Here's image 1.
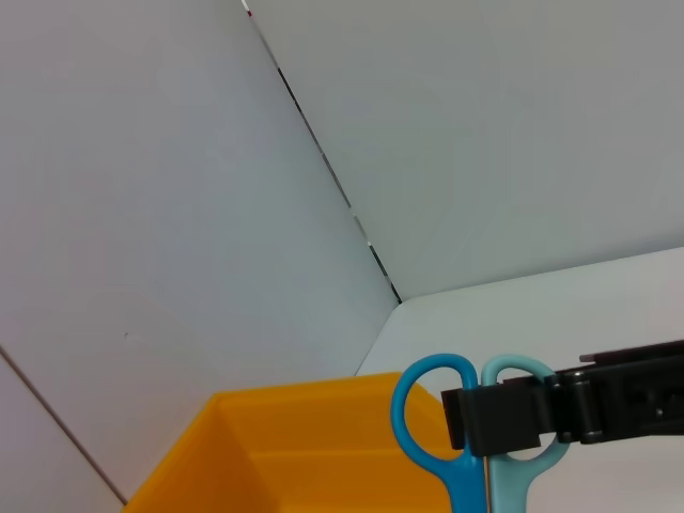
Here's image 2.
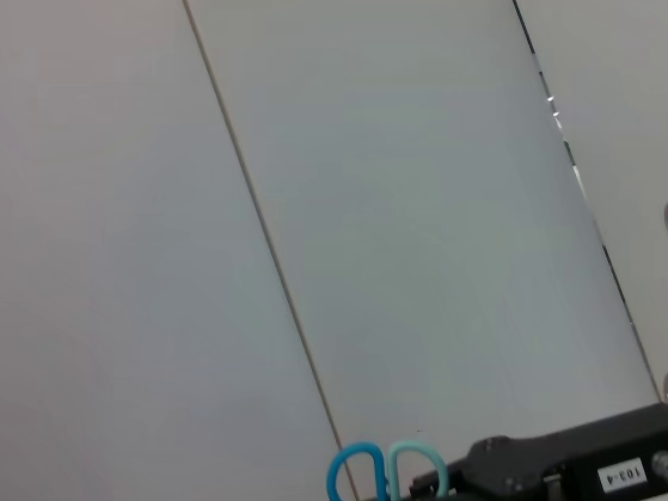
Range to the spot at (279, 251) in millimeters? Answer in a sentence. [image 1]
It's 604 millimeters away.
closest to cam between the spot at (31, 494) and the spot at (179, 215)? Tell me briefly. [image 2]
Looks like the spot at (31, 494).
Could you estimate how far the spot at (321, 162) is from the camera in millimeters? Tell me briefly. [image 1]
681 millimeters from the camera.
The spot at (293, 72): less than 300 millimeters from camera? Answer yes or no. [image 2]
no
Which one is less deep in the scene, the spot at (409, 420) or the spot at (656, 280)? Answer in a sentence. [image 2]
The spot at (409, 420) is closer to the camera.
